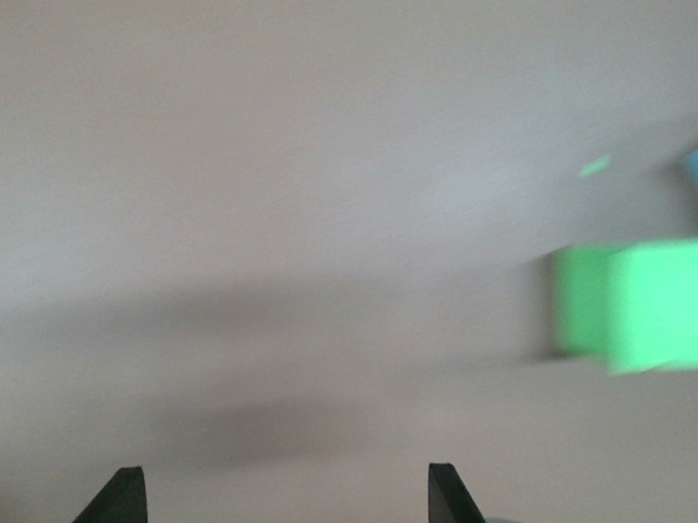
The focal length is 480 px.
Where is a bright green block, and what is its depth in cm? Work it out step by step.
Location: (634, 303)
Edges: (633, 244), (635, 371)
Span in the image = √((635 - 633)² + (371 - 244)²) = 127 px
Physical span ≈ 6.1 cm
Distance = focal length · physical span / span in the image = 480 · 6.1 / 127 = 23.1 cm
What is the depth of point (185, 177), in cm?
28.2
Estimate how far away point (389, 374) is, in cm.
29.1
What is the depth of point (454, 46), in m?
0.269
